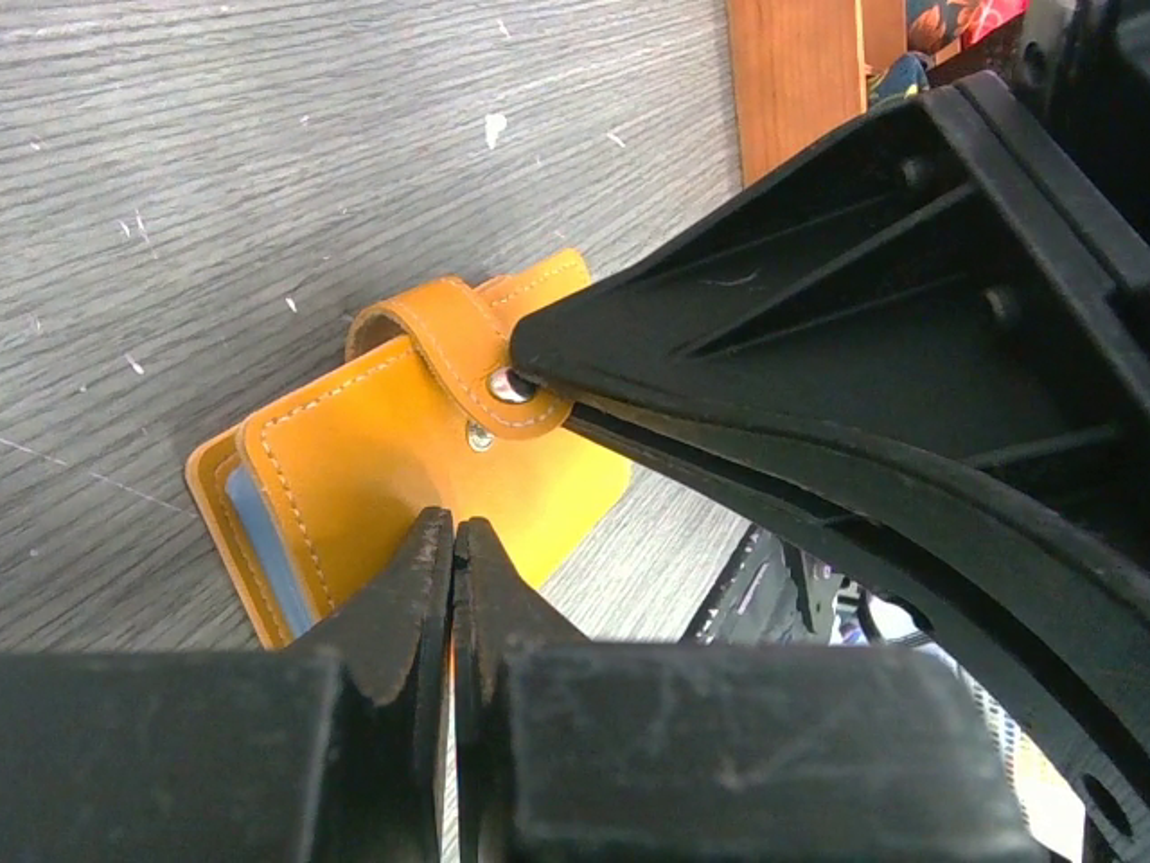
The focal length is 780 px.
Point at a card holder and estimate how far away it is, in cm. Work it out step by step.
Location: (401, 435)
Endpoints: (196, 501), (567, 414)
Apparent size = √((567 − 196)² + (501 − 414)²) = 381 px
True size ≈ 6.8 cm
Depth = focal length × true size ÷ apparent size = 780 × 6.8 ÷ 381 = 13.9 cm
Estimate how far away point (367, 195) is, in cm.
16.5
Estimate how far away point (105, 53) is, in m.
0.122
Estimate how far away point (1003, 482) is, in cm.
9.0
